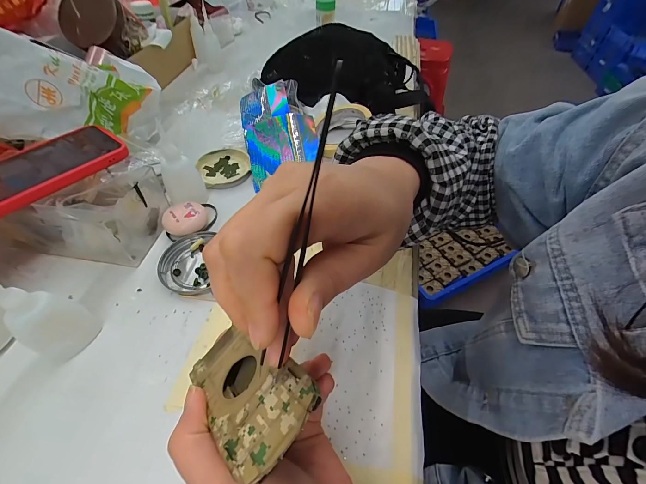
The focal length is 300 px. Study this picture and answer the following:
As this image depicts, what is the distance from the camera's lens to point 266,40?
1005 millimetres

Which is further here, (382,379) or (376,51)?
(376,51)

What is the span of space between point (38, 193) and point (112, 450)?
240 millimetres

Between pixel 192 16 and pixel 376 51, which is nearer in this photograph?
pixel 376 51

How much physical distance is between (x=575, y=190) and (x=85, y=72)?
500 millimetres

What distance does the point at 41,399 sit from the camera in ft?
0.809

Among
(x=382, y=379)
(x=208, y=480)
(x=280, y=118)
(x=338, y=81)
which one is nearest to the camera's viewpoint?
(x=208, y=480)

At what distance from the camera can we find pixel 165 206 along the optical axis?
0.363 meters

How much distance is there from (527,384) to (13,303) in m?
0.389

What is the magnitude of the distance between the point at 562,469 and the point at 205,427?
0.743 feet

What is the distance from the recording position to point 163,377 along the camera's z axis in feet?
0.849

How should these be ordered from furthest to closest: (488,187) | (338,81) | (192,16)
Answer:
1. (192,16)
2. (338,81)
3. (488,187)

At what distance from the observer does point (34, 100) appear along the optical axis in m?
0.342

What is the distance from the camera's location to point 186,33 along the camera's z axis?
64.2 cm

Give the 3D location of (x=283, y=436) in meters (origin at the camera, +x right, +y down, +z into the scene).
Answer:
(-0.017, 0.082, 0.128)

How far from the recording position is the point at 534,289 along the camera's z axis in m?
0.230

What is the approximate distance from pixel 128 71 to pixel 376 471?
58.0 centimetres

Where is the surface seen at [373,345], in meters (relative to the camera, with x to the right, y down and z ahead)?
(0.046, 0.094, 0.277)

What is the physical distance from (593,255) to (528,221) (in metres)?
0.079

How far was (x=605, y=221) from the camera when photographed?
0.630 feet

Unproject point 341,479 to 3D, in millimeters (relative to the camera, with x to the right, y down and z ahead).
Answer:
(10, 131, 167)

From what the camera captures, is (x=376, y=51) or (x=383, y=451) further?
(x=376, y=51)

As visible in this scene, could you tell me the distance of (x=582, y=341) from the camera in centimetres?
19.7
